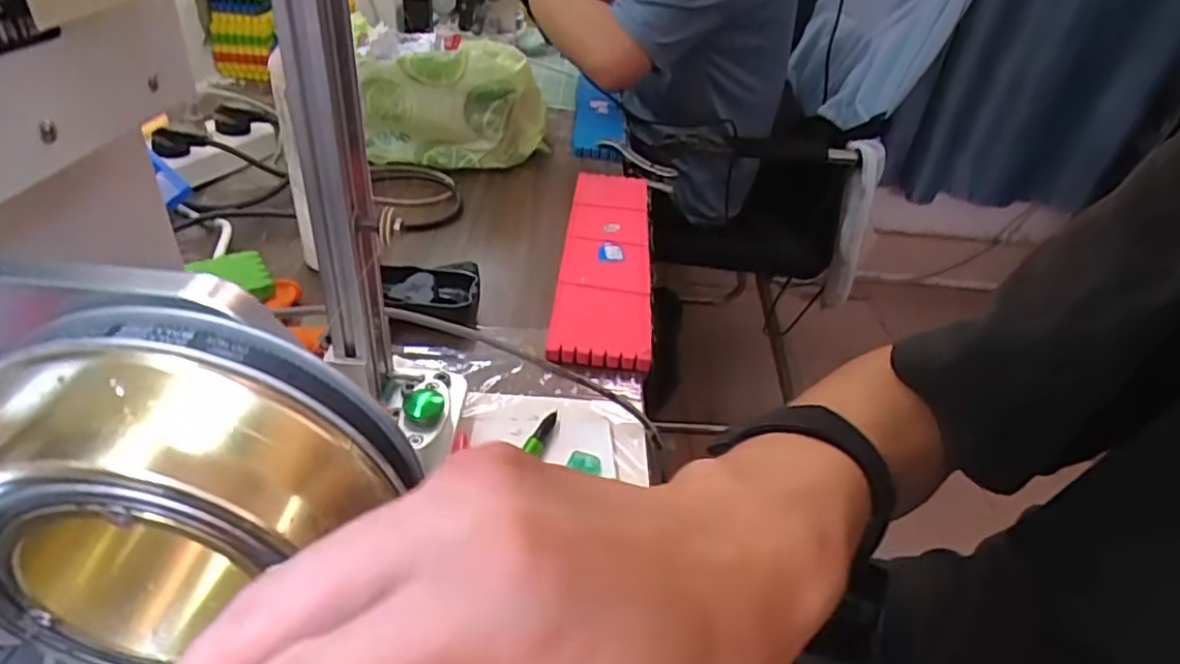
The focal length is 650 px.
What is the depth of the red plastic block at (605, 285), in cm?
63.6
